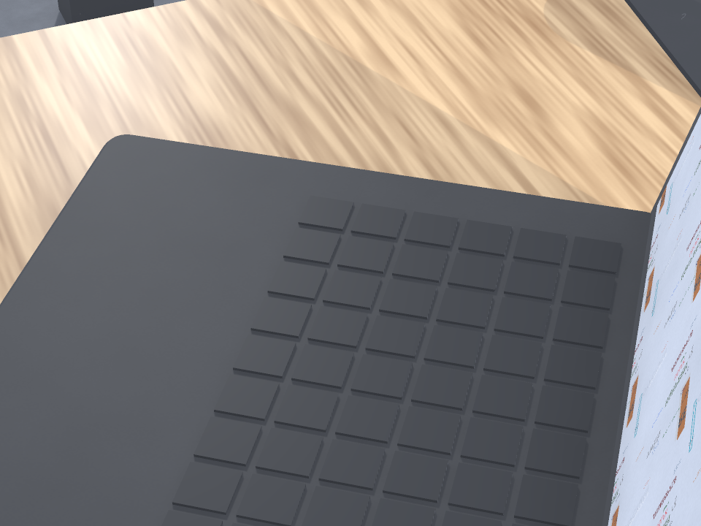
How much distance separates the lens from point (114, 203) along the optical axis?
53.5cm

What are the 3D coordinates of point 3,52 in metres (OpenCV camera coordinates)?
(-0.147, -0.089, 0.636)

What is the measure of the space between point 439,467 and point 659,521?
100 mm

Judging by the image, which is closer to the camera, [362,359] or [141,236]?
[362,359]

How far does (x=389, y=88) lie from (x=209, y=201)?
0.115m

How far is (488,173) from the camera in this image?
0.570 meters

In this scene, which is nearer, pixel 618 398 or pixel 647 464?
pixel 647 464

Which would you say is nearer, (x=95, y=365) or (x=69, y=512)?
(x=69, y=512)

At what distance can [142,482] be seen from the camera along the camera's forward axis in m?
0.433

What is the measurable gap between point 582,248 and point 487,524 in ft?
0.425

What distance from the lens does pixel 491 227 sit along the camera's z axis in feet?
1.717

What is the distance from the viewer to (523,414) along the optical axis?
0.453m

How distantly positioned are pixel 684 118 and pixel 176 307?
230mm

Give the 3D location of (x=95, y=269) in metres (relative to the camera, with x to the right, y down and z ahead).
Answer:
(-0.086, 0.002, 0.507)

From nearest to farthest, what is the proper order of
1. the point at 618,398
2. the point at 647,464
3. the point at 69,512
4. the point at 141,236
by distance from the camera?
the point at 647,464
the point at 69,512
the point at 618,398
the point at 141,236

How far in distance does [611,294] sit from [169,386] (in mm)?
149

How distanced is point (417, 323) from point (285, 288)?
46 mm

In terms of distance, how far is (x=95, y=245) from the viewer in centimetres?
51.7

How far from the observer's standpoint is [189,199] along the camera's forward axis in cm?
53.7

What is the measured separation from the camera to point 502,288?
0.500 metres

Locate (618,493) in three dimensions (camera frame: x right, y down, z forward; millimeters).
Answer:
(73, 63, 411)

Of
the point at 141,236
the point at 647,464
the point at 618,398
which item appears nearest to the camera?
the point at 647,464

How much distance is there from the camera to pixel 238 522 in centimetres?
42.2
